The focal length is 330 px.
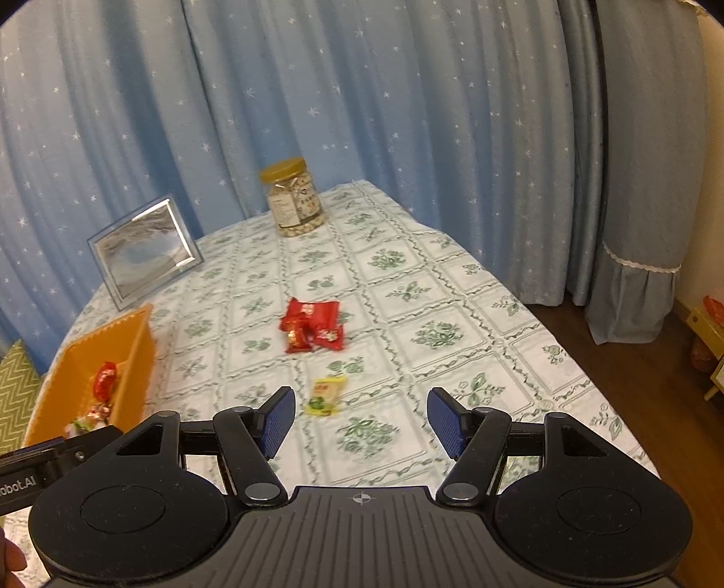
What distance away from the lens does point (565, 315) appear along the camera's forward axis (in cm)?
129.5

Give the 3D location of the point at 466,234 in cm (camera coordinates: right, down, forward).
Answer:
(33.3, -25.2, 102.3)

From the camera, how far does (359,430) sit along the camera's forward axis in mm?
281

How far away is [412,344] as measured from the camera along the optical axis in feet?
1.13

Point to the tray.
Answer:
(131,344)

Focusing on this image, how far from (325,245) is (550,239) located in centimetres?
101.6

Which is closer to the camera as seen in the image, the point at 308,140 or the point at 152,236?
the point at 152,236

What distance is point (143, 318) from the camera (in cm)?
43.2

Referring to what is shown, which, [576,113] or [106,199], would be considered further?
[576,113]

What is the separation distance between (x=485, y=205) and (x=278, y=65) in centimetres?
73.9

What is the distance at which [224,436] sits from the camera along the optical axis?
0.08 m

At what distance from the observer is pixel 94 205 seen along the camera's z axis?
2.267 ft

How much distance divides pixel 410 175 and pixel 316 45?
477 mm

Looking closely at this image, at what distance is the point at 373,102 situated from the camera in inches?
31.64

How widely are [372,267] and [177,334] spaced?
1.037 feet

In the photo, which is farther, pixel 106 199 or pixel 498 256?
pixel 498 256

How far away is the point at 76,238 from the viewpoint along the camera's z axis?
719mm

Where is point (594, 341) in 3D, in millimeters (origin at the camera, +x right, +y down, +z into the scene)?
(954, 116, 1148)
